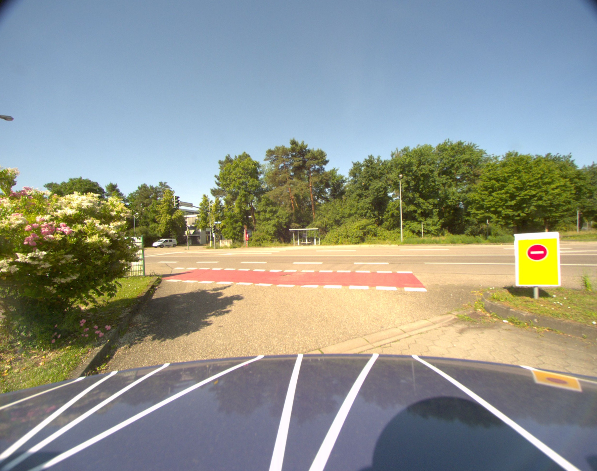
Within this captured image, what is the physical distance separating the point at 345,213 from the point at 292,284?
27.9m

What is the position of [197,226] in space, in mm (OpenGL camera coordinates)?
(-32745, 2948, -72856)

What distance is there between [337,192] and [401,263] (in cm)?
4215

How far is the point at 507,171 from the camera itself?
22.9 m

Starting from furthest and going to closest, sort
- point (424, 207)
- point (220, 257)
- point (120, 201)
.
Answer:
point (120, 201), point (424, 207), point (220, 257)

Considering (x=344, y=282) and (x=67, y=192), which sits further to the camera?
(x=67, y=192)

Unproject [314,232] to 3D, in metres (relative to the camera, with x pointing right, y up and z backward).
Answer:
(2.52, 0.35, -35.15)

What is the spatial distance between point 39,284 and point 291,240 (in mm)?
33663

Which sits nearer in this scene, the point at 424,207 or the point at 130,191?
the point at 424,207

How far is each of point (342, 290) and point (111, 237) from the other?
5.24 meters

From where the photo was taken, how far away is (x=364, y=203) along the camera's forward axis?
107 ft

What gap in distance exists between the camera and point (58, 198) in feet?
157

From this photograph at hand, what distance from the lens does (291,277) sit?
8461 mm

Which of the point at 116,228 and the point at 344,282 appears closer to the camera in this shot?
the point at 116,228

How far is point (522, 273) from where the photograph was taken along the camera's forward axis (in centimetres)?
411

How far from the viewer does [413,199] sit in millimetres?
32515

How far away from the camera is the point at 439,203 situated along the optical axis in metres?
32.8

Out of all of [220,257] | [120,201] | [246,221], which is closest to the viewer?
[220,257]

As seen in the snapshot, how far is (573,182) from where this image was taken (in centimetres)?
2599

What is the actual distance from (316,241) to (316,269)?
23.2m

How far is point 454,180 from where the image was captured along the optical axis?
123 feet

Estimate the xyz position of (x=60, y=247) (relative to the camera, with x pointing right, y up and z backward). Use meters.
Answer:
(-3.14, -0.16, -2.97)

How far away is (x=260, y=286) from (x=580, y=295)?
7868mm
